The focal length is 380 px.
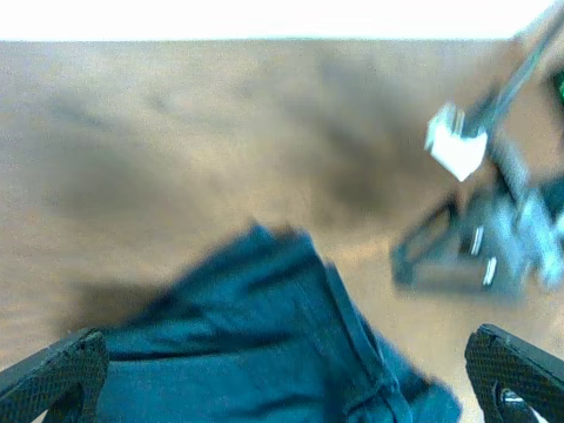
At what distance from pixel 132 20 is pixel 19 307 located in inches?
12.62

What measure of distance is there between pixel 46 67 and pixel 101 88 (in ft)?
0.184

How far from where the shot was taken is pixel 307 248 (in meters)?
0.423

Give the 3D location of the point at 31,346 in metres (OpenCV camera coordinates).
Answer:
(-0.194, 0.104, 0.296)

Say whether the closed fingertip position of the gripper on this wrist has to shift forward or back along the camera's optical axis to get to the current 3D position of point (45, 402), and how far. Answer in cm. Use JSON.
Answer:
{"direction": "back", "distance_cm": 2.3}

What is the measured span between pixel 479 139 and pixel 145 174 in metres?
0.306

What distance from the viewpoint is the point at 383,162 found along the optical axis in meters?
0.528

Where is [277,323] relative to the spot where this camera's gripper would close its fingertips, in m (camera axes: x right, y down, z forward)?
(-0.005, 0.076, 0.279)

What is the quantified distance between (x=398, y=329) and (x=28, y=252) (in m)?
0.372

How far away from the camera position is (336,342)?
1.274ft

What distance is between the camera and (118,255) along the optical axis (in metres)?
0.347

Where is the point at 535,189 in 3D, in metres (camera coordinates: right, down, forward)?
(0.177, -0.015, 0.262)

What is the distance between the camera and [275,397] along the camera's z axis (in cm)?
34.5

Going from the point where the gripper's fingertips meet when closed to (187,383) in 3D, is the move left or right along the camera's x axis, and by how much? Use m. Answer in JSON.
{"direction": "left", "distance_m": 0.081}

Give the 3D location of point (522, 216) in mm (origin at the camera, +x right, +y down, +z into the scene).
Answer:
(158, 3, 247)

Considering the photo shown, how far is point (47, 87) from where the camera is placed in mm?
389

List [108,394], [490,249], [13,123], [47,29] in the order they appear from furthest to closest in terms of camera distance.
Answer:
1. [47,29]
2. [13,123]
3. [108,394]
4. [490,249]

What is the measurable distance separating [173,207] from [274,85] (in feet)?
0.753

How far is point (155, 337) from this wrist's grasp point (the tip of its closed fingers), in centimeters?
26.9

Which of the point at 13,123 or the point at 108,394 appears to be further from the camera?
the point at 13,123

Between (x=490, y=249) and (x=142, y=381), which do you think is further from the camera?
(x=142, y=381)

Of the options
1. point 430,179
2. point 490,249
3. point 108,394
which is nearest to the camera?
point 490,249

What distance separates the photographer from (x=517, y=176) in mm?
269

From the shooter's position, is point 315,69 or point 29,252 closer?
point 29,252

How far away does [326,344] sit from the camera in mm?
383

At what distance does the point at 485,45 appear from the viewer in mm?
796

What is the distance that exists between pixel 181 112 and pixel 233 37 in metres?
0.154
